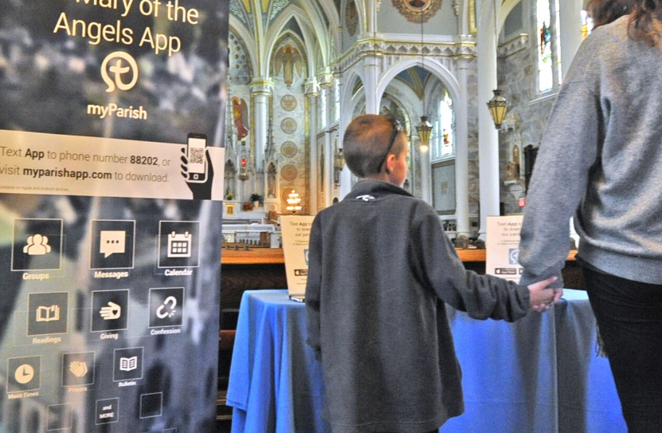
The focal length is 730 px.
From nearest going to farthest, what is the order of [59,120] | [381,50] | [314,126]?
[59,120]
[381,50]
[314,126]

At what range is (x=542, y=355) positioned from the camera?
263cm

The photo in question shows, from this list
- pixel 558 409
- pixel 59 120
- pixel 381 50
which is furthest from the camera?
pixel 381 50

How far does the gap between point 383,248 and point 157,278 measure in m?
0.87

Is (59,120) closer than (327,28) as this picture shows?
Yes

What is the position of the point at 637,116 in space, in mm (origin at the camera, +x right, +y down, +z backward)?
(731, -245, -1850)

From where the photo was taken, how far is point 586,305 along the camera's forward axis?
270 cm

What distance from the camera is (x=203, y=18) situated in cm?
262

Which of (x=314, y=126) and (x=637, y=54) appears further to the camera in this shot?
(x=314, y=126)

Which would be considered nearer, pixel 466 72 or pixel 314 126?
pixel 466 72

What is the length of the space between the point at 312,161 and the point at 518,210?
13372mm

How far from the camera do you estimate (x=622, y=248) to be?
1.82 m

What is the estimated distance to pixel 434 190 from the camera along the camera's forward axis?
27.9 metres

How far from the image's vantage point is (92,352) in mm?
2344

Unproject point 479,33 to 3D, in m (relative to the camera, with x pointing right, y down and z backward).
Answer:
(2.81, -3.54, -14.31)

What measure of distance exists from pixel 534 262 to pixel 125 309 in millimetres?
1325

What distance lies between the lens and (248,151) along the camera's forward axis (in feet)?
100

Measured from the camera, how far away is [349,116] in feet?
79.3

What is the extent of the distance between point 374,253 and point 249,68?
29.4 meters

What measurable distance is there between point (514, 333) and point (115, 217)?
1.42m

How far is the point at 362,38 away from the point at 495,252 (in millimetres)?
19318

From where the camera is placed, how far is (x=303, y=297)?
8.65 ft

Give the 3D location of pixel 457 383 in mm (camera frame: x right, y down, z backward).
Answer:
(354, 475, -2155)
